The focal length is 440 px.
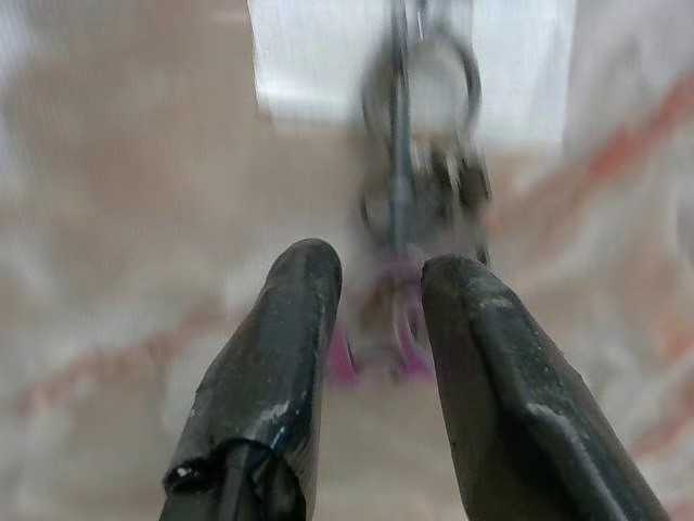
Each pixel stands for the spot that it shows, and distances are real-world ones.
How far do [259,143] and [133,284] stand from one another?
57 millimetres

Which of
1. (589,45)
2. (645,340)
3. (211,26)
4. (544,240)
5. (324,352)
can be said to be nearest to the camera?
(324,352)

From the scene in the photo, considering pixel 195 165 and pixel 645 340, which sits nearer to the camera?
pixel 195 165

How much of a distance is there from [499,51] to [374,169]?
0.05m

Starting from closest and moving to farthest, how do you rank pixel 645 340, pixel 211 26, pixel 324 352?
pixel 324 352
pixel 211 26
pixel 645 340

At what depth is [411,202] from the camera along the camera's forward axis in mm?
132

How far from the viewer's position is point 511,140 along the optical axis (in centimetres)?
13.8

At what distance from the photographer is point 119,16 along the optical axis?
4.10 inches

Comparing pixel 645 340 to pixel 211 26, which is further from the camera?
pixel 645 340

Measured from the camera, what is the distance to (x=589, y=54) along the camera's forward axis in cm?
13.4

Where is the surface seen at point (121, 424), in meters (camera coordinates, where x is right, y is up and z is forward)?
(-0.076, -0.060, 0.152)

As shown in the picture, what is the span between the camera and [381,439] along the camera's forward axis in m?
0.17

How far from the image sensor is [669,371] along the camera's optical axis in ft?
0.70

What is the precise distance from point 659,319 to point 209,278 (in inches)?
7.78

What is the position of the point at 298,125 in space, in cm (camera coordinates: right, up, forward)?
(-1.1, 3.6, 12.2)

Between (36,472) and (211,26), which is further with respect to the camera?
(36,472)

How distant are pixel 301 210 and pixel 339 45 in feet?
0.15

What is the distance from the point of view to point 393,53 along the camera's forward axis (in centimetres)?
11.9

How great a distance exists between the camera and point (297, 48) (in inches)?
4.52

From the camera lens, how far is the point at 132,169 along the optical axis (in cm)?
11.8

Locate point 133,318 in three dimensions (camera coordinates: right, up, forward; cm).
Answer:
(-6.4, -2.0, 13.5)

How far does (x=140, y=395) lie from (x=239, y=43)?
11.6 centimetres

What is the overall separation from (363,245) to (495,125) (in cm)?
5.5
